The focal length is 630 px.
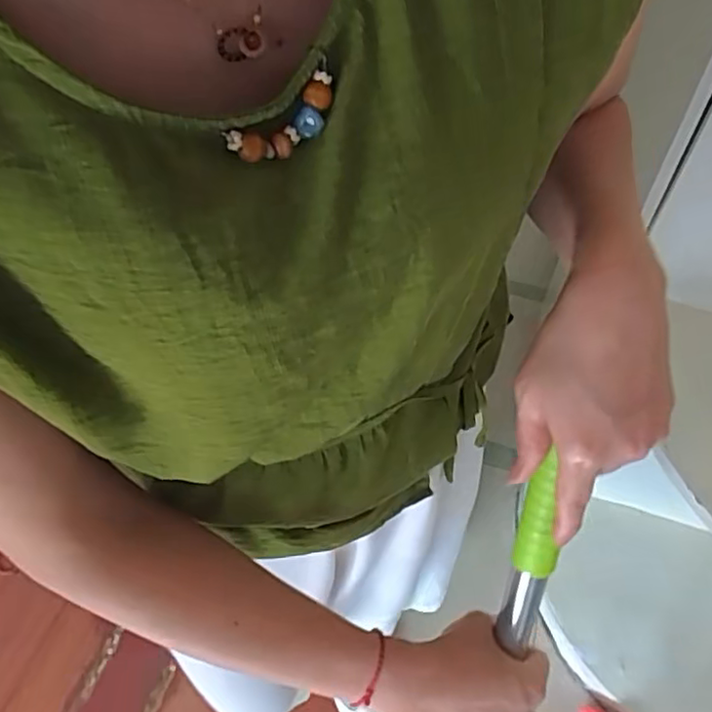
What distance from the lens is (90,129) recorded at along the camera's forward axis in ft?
0.65

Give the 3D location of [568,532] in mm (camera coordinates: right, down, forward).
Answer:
(126, 104, 375)

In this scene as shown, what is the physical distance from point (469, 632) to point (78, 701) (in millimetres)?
1048

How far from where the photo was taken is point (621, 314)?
0.31 metres

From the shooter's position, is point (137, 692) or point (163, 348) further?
point (137, 692)

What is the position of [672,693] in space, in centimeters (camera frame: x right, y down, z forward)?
(55.6, 59.4, 111.2)

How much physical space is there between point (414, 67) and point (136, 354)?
14.7cm

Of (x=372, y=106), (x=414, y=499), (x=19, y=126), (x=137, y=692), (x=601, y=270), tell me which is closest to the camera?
(x=19, y=126)

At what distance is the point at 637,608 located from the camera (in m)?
1.22

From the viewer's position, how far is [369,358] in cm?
29.6

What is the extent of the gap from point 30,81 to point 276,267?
93 millimetres

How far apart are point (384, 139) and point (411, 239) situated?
0.128ft

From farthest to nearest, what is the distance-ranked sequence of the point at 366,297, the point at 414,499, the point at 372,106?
the point at 414,499 → the point at 366,297 → the point at 372,106

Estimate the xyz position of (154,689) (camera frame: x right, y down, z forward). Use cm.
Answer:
(-38.1, 62.9, 119.7)

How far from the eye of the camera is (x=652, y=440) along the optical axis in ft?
1.07

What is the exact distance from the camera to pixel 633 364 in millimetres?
313

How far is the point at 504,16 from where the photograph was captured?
0.750ft

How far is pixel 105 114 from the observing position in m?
0.20

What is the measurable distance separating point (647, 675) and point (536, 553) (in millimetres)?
964

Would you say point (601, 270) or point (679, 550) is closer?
point (601, 270)

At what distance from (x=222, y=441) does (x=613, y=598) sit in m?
1.20

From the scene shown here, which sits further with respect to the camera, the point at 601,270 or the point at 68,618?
the point at 68,618

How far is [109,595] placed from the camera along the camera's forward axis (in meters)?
0.35
